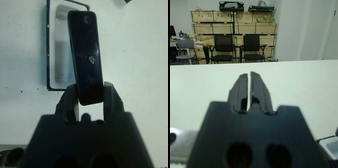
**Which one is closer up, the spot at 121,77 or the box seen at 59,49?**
box seen at 59,49

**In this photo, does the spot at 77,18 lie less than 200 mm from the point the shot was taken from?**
Yes

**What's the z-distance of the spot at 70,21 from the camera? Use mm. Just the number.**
100

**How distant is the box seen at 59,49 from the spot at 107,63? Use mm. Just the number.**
87

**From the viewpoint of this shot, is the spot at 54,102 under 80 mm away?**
No

